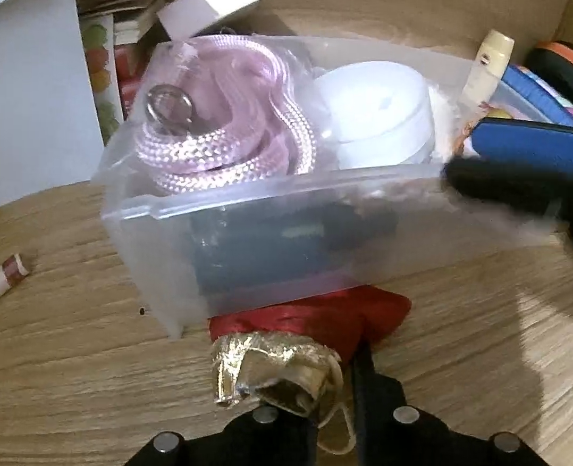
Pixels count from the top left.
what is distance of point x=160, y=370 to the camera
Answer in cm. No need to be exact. 12 centimetres.
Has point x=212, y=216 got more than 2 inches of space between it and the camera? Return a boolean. True
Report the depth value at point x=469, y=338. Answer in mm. 138 millimetres.
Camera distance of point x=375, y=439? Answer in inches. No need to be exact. 3 inches.
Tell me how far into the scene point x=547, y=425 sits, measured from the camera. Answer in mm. 101 millimetres.
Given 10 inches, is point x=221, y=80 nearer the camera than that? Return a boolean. True
